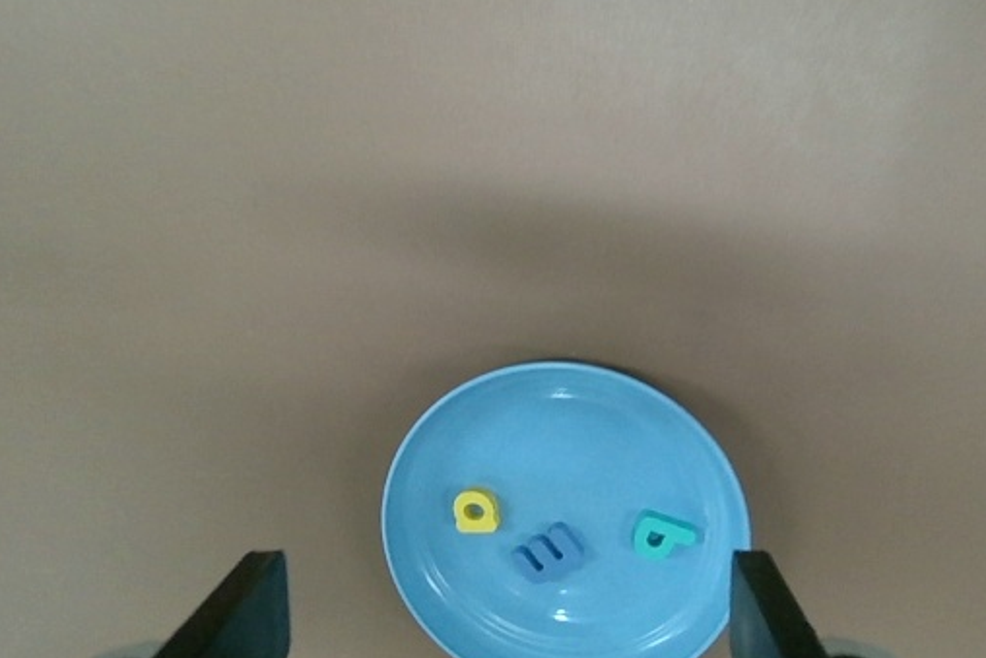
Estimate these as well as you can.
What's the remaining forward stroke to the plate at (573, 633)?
The gripper's remaining advance to be level with the plate at (573, 633) is 0.256 m.
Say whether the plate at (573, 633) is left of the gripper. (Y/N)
N
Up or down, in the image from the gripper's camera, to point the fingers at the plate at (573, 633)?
Pointing the TCP at the plate at (573, 633) means moving it in the image down.
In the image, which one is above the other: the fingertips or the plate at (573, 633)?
In the image, the fingertips are above the plate at (573, 633).
